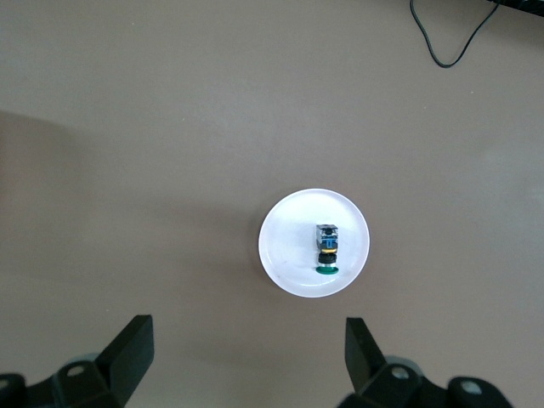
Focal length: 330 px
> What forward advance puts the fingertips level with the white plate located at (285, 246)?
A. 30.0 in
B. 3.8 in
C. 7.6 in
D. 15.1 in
D. 15.1 in
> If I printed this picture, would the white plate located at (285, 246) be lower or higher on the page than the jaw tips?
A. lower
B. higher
B. higher
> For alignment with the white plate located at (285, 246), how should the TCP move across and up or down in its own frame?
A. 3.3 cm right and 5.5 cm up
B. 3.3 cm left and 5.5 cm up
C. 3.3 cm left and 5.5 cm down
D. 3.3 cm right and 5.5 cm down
D. 3.3 cm right and 5.5 cm down
